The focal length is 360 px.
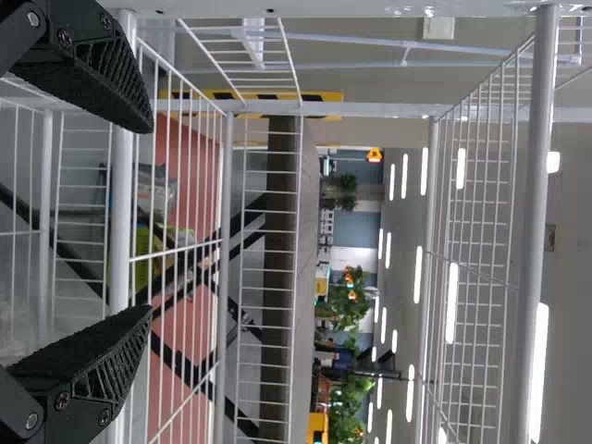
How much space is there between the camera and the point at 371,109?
474 mm

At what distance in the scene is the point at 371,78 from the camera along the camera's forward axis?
1.46 metres

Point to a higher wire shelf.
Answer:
(532, 186)

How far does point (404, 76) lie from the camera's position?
1.44 m

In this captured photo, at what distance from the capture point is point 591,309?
6.831 feet

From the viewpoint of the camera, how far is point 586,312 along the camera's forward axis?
211.2 centimetres
